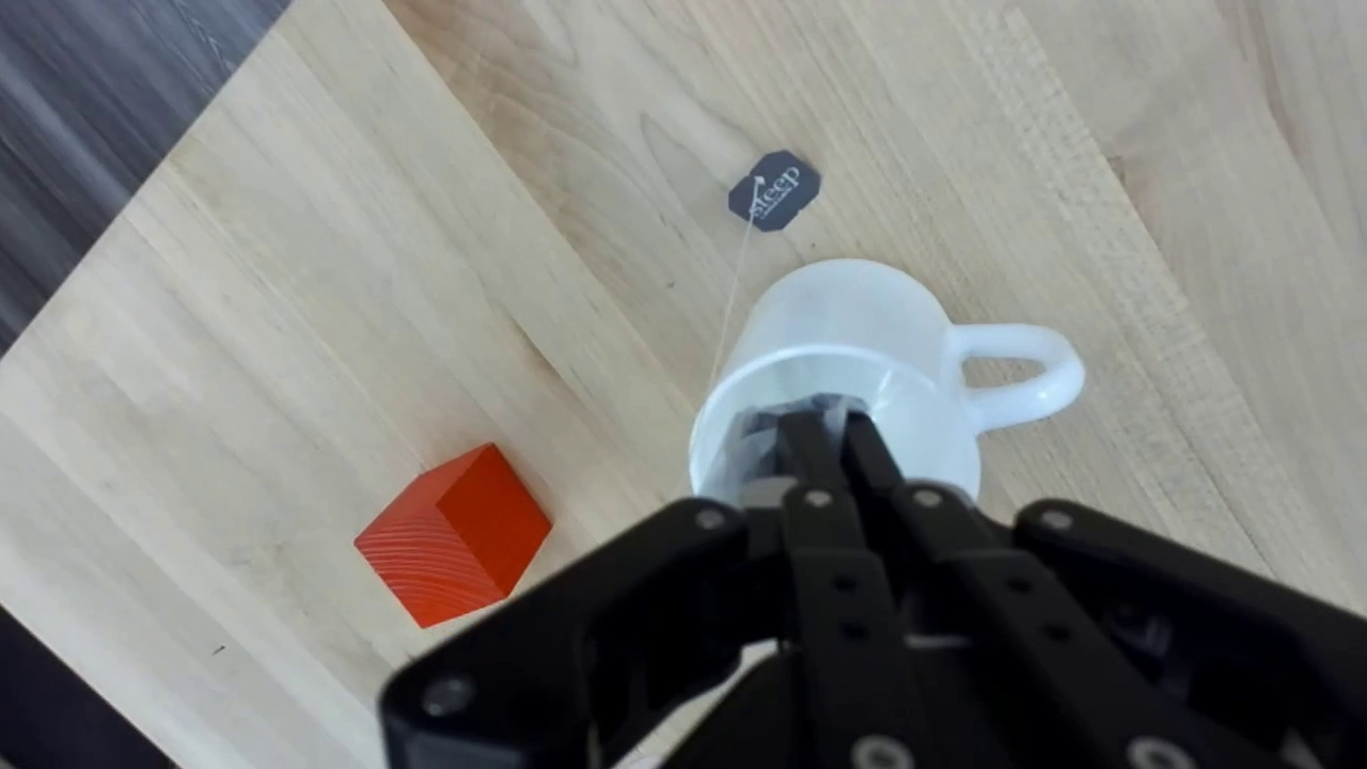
<question>In this photo, would you say the mug at 851,334 is down or up from the small dark tag at 766,204?</question>
<answer>down</answer>
<question>Answer down or up: on screen, which way is the small dark tag at 766,204 from the teabag at 742,441?</question>
<answer>up</answer>
<question>Looking at the gripper camera image, is the small dark tag at 766,204 wider than 1cm? Yes or no?</question>
<answer>Yes.</answer>
